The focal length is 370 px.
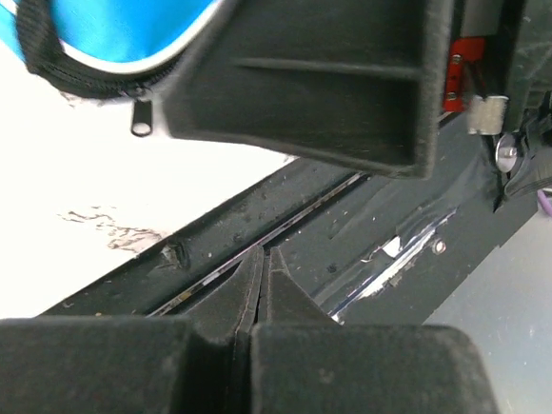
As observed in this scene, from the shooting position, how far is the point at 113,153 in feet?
0.51

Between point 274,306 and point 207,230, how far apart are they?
0.10 m

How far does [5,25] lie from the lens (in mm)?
115

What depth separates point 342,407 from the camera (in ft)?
0.10

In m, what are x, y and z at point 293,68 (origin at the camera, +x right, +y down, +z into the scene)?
(0.004, -0.033, 0.087)

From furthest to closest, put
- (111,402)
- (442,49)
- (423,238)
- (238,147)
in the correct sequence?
(423,238)
(238,147)
(442,49)
(111,402)

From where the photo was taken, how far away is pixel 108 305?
0.16m

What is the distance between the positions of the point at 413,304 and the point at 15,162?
24.8 cm

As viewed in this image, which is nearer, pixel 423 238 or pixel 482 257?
pixel 423 238

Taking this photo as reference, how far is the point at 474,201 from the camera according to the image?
28.8 cm

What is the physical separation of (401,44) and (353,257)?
171 mm

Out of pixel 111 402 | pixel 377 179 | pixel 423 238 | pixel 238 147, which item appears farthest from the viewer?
pixel 423 238

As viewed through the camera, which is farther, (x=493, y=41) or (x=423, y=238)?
(x=423, y=238)

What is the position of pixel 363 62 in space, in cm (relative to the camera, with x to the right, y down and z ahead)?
(1.9, -3.1, 8.0)

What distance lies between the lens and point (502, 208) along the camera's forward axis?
30.7 centimetres

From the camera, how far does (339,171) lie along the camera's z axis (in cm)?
22.2

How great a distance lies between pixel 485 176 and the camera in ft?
0.96

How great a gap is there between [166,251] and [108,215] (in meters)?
0.03

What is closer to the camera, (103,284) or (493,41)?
(493,41)

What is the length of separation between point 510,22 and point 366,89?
0.03 meters

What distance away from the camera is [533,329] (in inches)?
14.45

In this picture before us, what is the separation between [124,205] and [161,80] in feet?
0.18

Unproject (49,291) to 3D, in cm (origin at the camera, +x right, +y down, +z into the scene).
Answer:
(-9.1, 3.4, 15.0)
